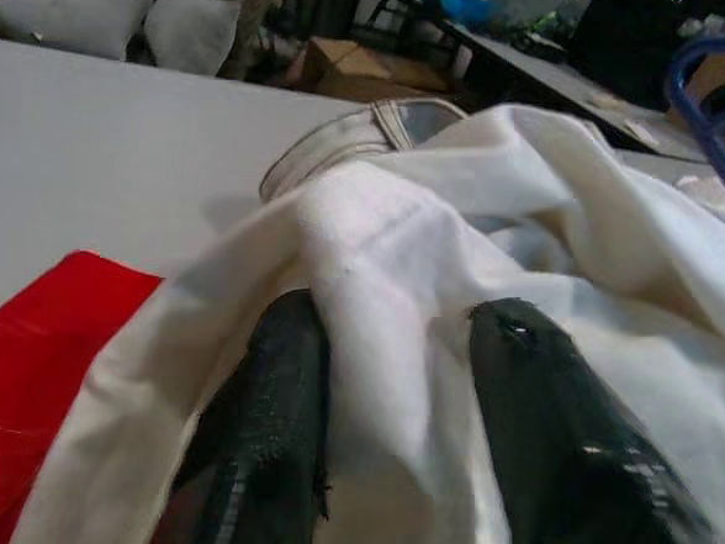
Operator: Compute the depth of the surface at [265, 369] in camera coordinates. Report lengths in centimeters. A rough figure will do. Tell me briefly.
Robot: In this image, the depth of the surface at [265, 369] is roughly 7 centimetres.
Operator: Where along the depth axis is the surface at [619, 401], counting from the camera in centimeters? A rough figure will do. Tell me briefly.
Robot: In this image, the depth of the surface at [619, 401] is roughly 7 centimetres.
Operator: How far is the surface at [265, 369] away from the surface at [689, 247] in centimeters? A rough figure will do. Tell me briefly.
Robot: The distance from the surface at [265, 369] to the surface at [689, 247] is 10 centimetres.
Operator: How far off is the surface at [662, 301] from the surface at [603, 204] in centimeters? A rough figure will do. Tell me briefly.
Robot: The estimated distance from the surface at [662, 301] to the surface at [603, 204] is 3 centimetres.
Operator: how much further is the surface at [689, 247] than the surface at [345, 450] from the cam
Report lengths in centimeters. A rough figure will do. Tell me briefly.
Robot: The surface at [689, 247] is farther from the camera than the surface at [345, 450] by 4 centimetres.
Operator: I'd like the distance from the camera to the surface at [517, 242]. Report lengths in centimeters. A rough figure will do. Tell me briefly.
Robot: The z-distance from the camera to the surface at [517, 242] is 13 centimetres.
Operator: How far from the camera would you say the surface at [662, 301] is in centimeters? A rough figure will do. Tell me briefly.
Robot: The estimated depth of the surface at [662, 301] from the camera is 12 centimetres.
Operator: Report the depth value at the surface at [603, 204]. Report lengths in centimeters. A rough figure will do. Tell me briefly.
Robot: The depth of the surface at [603, 204] is 13 centimetres.
